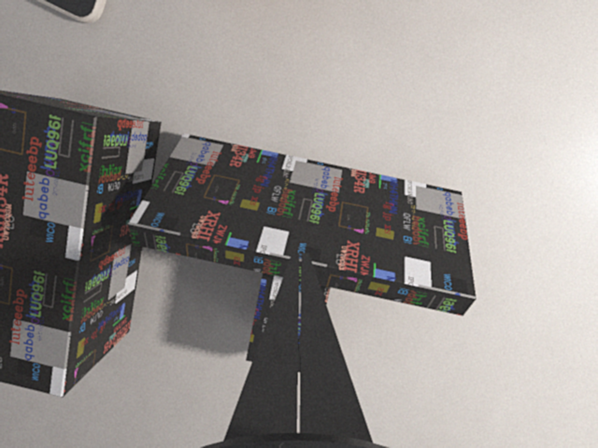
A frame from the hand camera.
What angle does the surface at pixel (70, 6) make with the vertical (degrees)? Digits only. 90
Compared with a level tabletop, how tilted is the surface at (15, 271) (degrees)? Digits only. 0
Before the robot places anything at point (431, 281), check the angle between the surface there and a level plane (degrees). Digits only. 55
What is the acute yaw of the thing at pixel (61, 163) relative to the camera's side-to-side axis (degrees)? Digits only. 77
